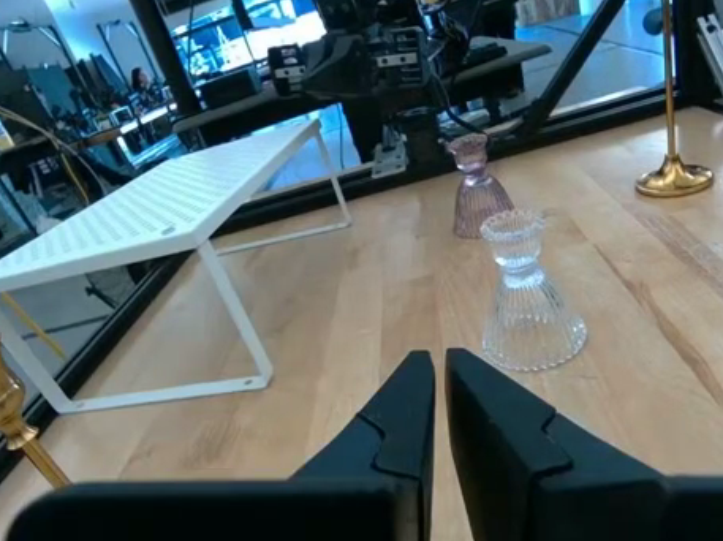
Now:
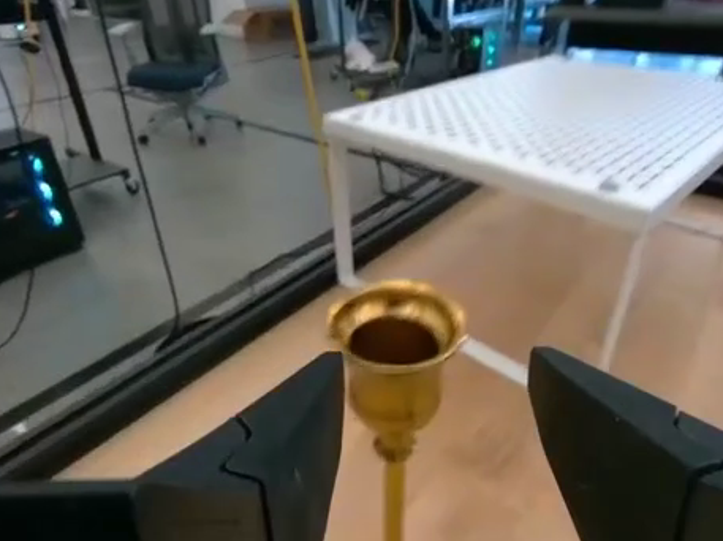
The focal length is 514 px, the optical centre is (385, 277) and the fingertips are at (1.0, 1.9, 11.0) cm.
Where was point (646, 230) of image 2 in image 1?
[200, 245]
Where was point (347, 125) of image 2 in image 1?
out of view
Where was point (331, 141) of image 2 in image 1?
out of view
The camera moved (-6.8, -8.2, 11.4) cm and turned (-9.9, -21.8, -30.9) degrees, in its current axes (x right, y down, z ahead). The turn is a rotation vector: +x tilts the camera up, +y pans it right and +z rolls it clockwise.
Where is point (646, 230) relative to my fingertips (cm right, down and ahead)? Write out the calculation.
Same point in image 1: (200, 245)
Lens distortion: small
Corrected for the turn = (200, 245) rotated by (9.9, 21.8, 30.9) degrees = (457, 122)
Parallax in x = 457 - 646 = -189 px
Pixels from centre = 457 - 385 = 72 px
Depth = (focal length * move right - pixels from centre * move ahead) / parallax = (514 * (-6.8) - 72 * 11.4) / (-189) = (-3495.2 - 820.8) / (-189) = -4316 / (-189) = 22.8 cm
Right of the camera = (x - centre x) * depth / focal length = (646 - 385) * 22.8 / 514 = 11.6 cm
Down from the camera = (y - centre y) * depth / focal length = (230 - 277) * 22.8 / 514 = -2.1 cm
From the fingertips = (right, down, depth) - fingertips = (11.6, -2.1, 22.8) - (1.0, 1.9, 11.0) = (10.6, -4.0, 11.8) cm
Is that point where the fingertips would close? no
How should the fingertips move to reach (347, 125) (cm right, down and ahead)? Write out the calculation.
Same point in image 1: out of view, so can't triangulate
Depth ~ 32.7 cm
Right of the camera = (x - centre x) * depth / focal length = (347 - 385) * 32.7 / 514 = -2.4 cm
Down from the camera = (y - centre y) * depth / focal length = (125 - 277) * 32.7 / 514 = -9.7 cm
From the fingertips = (right, down, depth) - fingertips = (-2.4, -9.7, 32.7) - (1.0, 1.9, 11.0) = (-3.4, -11.6, 21.7) cm
Is that point where the fingertips would close? no
